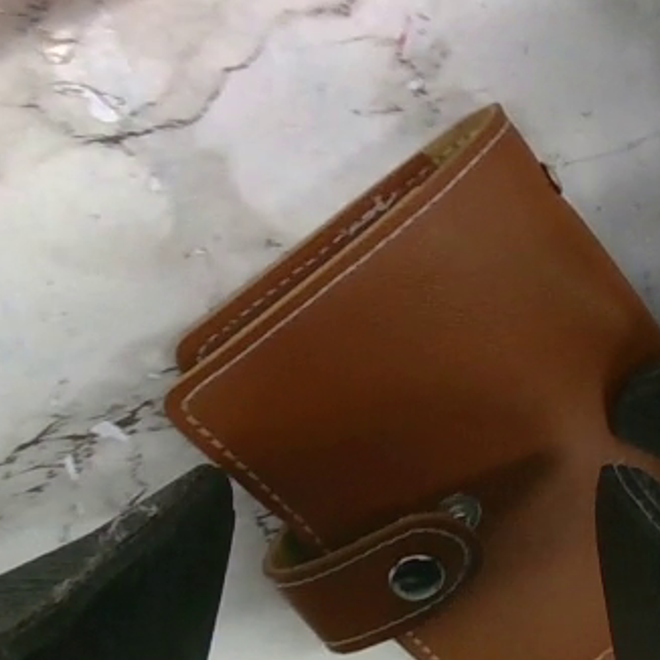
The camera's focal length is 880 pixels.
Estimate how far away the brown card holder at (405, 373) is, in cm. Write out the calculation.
Real size ≈ 8.4 cm
Edges: (279, 586), (647, 314)
Apparent size = √((647 - 279)² + (586 - 314)²) = 458 px
Distance = focal length × real size / apparent size = 880 × 8.4 / 458 = 16.1 cm
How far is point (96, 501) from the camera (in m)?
0.163
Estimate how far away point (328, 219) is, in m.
0.157
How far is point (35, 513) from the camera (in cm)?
16.1
